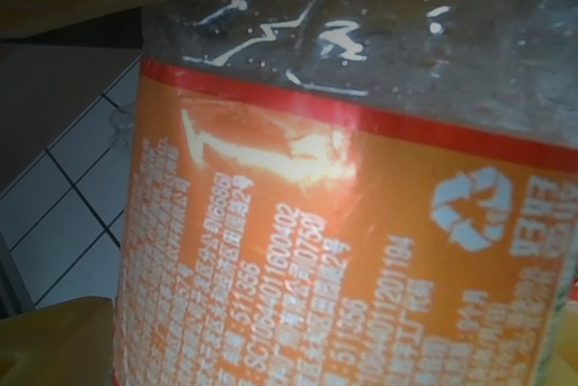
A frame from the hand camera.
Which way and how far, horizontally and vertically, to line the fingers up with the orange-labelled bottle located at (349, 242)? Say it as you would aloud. Right by one centimetre / up by four centimetres.
